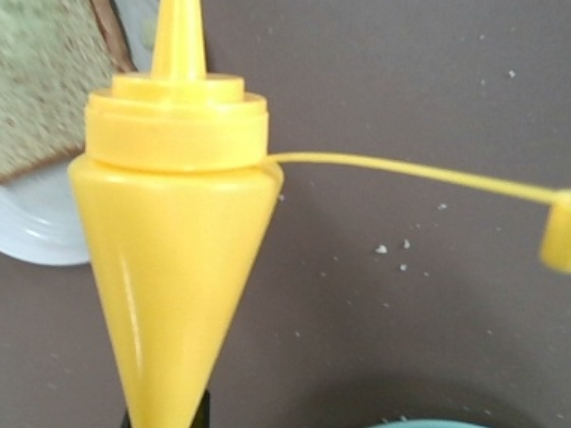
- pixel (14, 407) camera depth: 38cm
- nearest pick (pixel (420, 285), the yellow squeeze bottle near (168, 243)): the yellow squeeze bottle near (168, 243)
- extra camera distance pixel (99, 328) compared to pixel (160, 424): 24cm
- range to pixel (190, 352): 12cm
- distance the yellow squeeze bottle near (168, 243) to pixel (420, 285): 23cm
